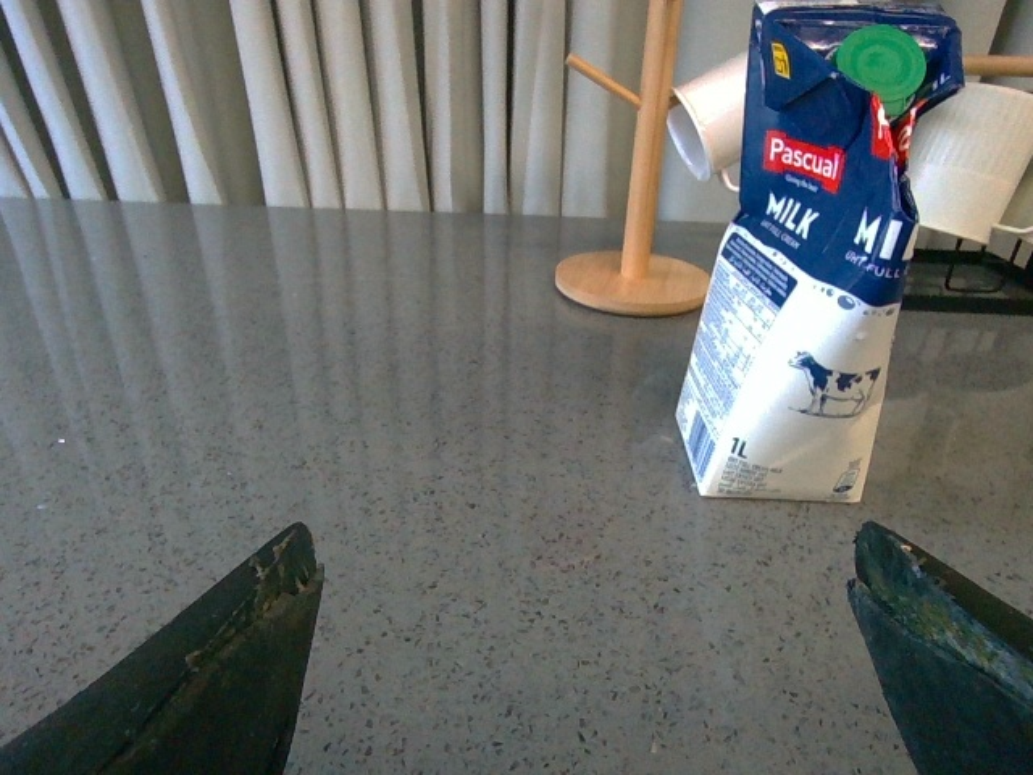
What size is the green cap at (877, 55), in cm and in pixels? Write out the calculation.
Actual size ≈ 2.9 cm
Endpoints: (852, 33), (916, 90)
Apparent size = √((916 - 852)² + (90 - 33)²) = 86 px
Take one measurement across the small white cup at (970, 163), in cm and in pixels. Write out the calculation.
Actual size ≈ 10.3 cm
Endpoints: (970, 84), (970, 239)
Apparent size = 239 - 84 = 155 px
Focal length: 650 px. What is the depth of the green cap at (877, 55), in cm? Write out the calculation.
Distance from the camera = focal length · actual size / apparent size = 650 · 2.9 / 86 = 21.9 cm
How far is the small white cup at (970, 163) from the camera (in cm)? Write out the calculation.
Distance from the camera = focal length · actual size / apparent size = 650 · 10.3 / 155 = 43.2 cm
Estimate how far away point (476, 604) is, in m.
0.233
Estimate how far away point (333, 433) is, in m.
0.328
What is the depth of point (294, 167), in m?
0.707
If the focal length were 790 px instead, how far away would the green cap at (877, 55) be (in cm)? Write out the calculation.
Distance from the camera = focal length · actual size / apparent size = 790 · 2.9 / 86 = 26.6 cm
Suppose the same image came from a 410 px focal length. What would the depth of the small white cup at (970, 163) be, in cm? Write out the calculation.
Distance from the camera = focal length · actual size / apparent size = 410 · 10.3 / 155 = 27.2 cm
